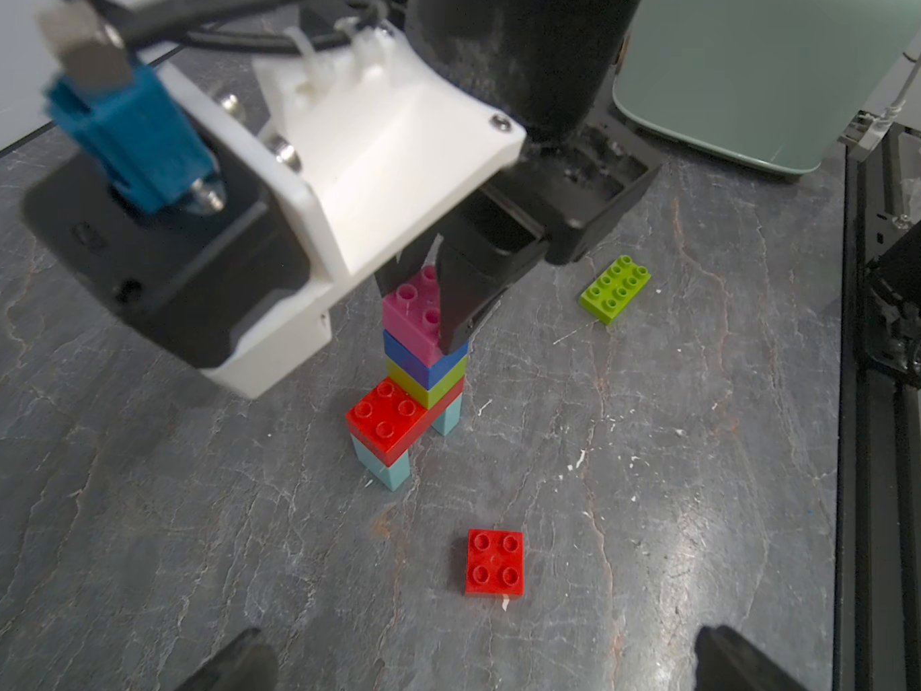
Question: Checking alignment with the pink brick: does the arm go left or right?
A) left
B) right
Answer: A

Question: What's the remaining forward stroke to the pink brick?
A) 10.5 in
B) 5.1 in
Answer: B

